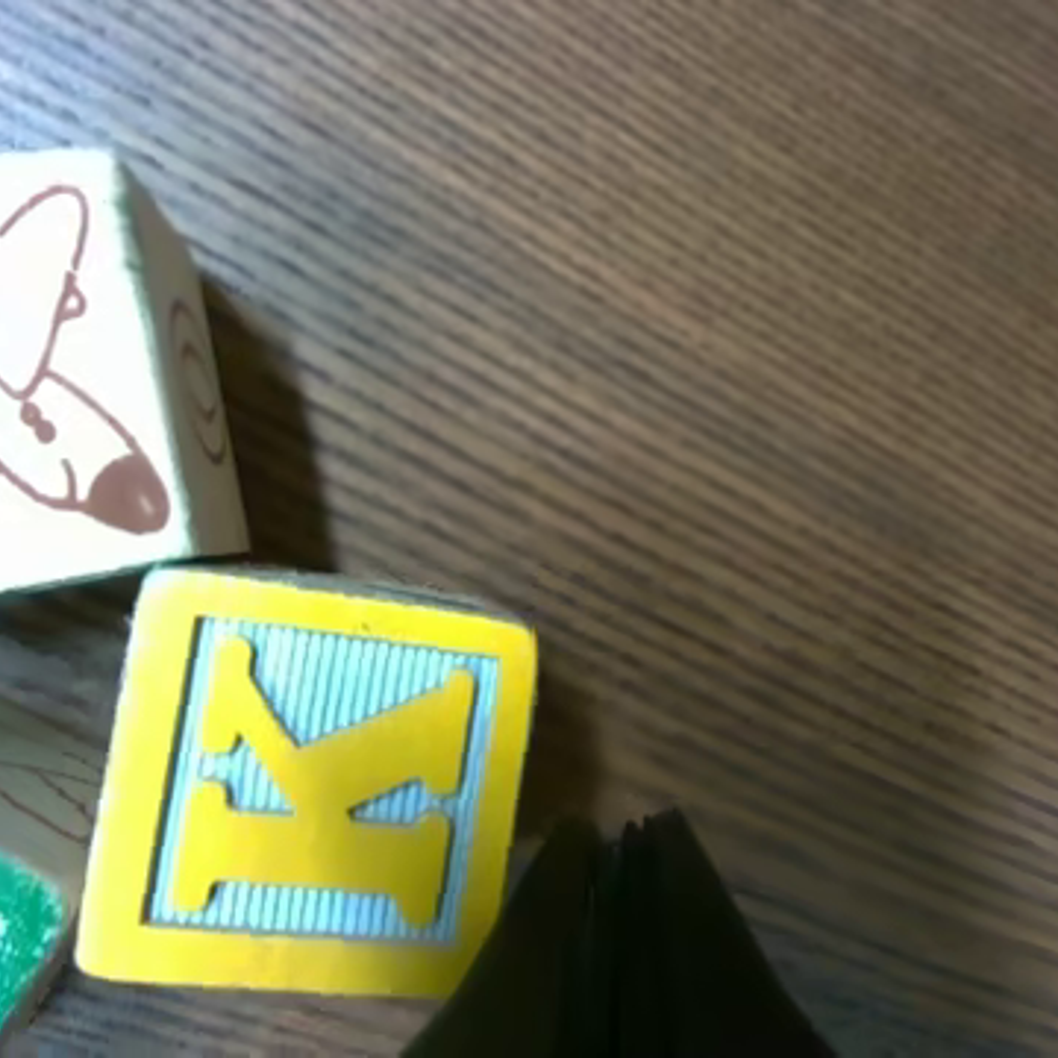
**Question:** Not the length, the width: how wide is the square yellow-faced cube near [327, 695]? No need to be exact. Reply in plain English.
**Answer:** The physical width of the square yellow-faced cube near [327, 695] comes out to 3 cm.

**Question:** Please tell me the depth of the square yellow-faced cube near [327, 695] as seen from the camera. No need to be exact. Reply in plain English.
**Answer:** The image puts the square yellow-faced cube near [327, 695] at a depth of 7 cm.

